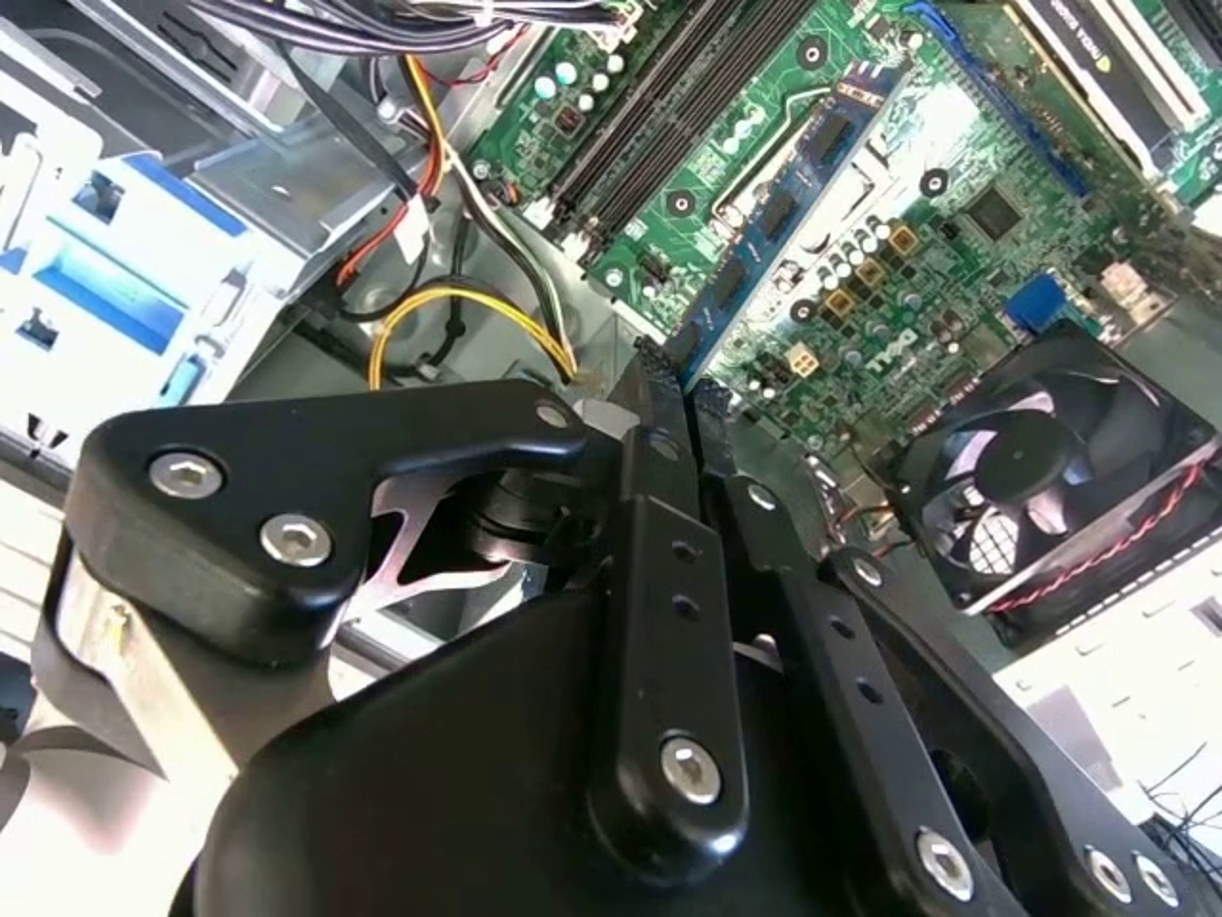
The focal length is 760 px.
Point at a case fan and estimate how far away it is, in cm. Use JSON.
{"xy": [1041, 480], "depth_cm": 25.7}
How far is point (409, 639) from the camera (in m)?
0.249
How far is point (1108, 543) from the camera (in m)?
0.228
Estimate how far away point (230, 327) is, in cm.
19.7
